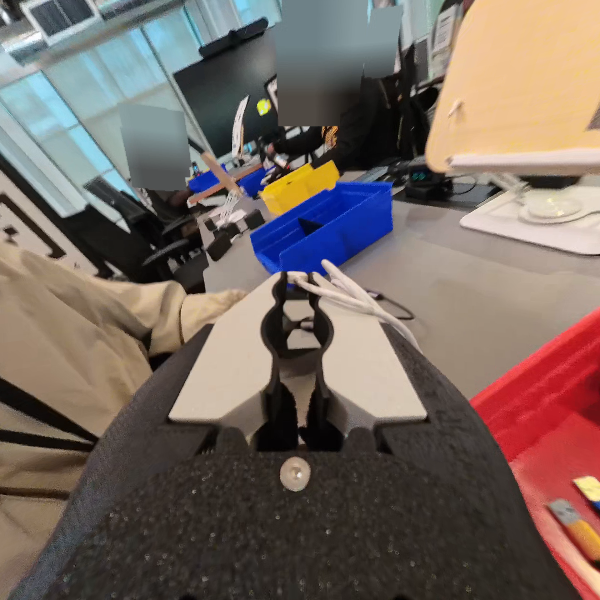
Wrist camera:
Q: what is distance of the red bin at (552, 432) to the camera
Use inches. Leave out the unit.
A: 8.3
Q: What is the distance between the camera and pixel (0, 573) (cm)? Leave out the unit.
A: 19.2
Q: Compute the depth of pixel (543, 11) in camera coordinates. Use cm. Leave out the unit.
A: 30.1
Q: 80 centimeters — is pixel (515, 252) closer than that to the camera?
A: Yes
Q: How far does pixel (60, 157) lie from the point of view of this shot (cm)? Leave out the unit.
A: 397.4
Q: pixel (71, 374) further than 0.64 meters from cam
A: No
